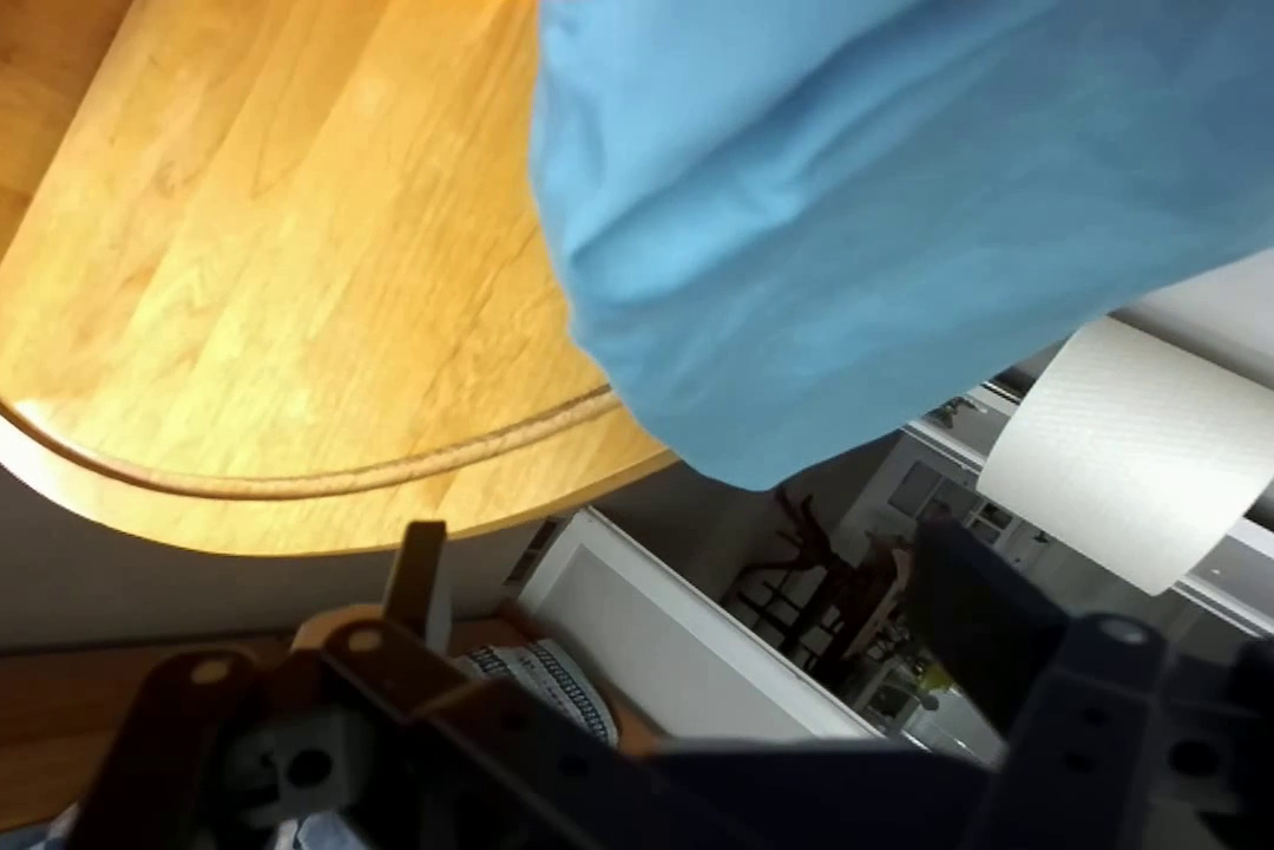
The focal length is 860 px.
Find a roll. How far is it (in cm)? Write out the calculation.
Pixel: (1129, 464)
Endpoints: (1080, 552), (1196, 357)
Size in the image = √((1196 - 1080)² + (552 - 357)²) = 227 px
Physical size ≈ 24.1 cm
Distance = focal length × physical size / size in the image = 860 × 24.1 / 227 = 91.3 cm
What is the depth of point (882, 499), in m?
4.700
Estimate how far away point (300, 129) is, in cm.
33.2
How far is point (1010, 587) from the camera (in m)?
0.129
